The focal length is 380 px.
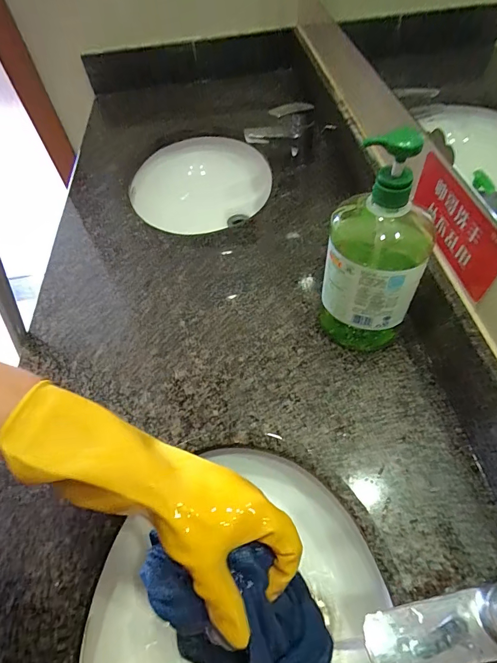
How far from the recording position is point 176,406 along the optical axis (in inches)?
19.77

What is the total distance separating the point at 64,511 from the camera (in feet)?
1.388

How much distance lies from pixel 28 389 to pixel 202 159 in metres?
0.845

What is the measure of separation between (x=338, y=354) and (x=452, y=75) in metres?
1.110

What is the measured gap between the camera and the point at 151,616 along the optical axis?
452 mm

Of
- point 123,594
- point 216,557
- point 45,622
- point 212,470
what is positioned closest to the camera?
point 216,557

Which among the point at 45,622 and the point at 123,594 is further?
the point at 123,594

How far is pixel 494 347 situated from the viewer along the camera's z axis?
0.400 meters

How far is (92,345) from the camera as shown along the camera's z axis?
56.9cm

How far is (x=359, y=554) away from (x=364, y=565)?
0.013m

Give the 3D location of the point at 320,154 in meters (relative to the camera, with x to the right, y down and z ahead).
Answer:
(0.157, -0.389, 0.830)

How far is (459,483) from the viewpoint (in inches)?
16.59

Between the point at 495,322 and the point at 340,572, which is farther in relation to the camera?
the point at 340,572

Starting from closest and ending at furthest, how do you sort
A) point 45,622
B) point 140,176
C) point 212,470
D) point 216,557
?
point 216,557 < point 212,470 < point 45,622 < point 140,176

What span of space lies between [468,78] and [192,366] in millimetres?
1291

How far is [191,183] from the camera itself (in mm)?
962

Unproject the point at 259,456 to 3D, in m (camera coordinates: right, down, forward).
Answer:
(0.015, 0.170, 0.513)

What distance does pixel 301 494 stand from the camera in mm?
506

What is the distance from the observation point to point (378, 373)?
510 millimetres

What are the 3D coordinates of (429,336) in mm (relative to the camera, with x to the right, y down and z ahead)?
(240, 7, 501)

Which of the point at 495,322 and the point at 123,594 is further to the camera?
the point at 123,594

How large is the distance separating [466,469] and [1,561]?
521mm

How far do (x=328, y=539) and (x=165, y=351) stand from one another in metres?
0.341
